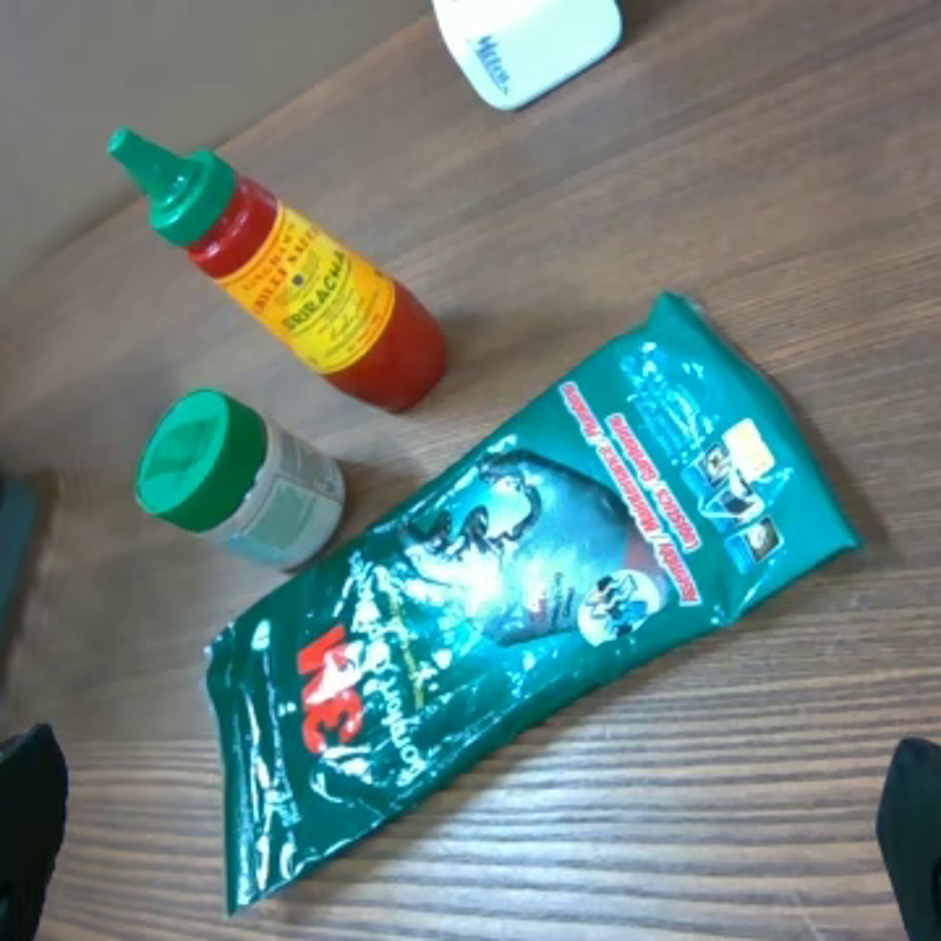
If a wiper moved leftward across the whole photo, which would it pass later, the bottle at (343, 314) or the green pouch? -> the bottle
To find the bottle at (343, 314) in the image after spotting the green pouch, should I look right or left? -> left
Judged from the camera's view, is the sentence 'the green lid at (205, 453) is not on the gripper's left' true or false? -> false
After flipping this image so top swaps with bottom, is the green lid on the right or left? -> left
